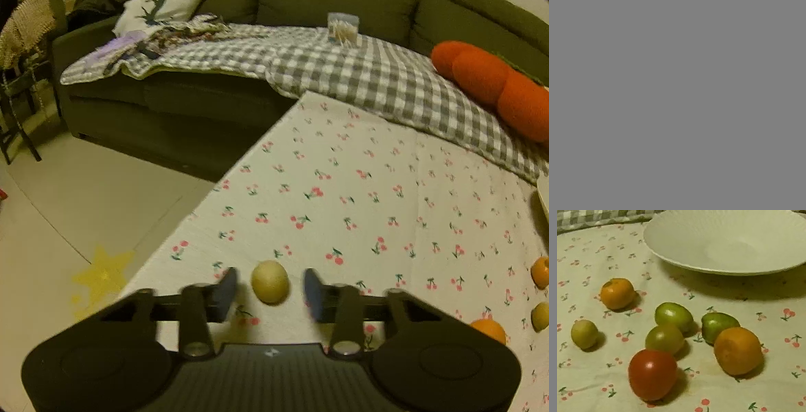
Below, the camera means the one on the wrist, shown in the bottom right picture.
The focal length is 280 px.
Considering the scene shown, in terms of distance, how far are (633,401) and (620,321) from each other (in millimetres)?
96

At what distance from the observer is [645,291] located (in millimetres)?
311

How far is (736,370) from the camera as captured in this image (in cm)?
20.4

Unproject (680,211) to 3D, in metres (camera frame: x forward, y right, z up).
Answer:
(0.394, 0.001, 0.147)

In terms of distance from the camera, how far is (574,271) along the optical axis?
365 millimetres

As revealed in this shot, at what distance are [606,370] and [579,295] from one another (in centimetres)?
12.5

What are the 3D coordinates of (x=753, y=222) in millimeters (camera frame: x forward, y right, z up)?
(382, 102, 129)

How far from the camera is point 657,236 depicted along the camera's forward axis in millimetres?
346

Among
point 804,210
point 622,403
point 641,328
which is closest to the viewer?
point 622,403

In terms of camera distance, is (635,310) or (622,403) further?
(635,310)

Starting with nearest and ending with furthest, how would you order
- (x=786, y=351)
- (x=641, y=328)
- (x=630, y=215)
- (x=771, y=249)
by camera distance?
1. (x=786, y=351)
2. (x=641, y=328)
3. (x=771, y=249)
4. (x=630, y=215)

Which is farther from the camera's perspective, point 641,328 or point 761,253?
point 761,253

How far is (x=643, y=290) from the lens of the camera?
0.313m

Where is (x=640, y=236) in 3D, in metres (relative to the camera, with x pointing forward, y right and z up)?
(0.418, -0.060, 0.115)

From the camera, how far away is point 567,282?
13.91 inches

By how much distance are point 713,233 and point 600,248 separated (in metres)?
0.164

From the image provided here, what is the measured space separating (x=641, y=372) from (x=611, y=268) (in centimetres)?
19.8

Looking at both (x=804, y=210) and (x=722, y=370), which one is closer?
(x=722, y=370)

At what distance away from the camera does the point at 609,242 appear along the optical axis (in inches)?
16.13

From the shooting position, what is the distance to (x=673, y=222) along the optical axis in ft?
1.235

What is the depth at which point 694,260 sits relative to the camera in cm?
32.5

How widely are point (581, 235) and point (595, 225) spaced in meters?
0.031

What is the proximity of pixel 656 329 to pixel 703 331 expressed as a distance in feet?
0.128
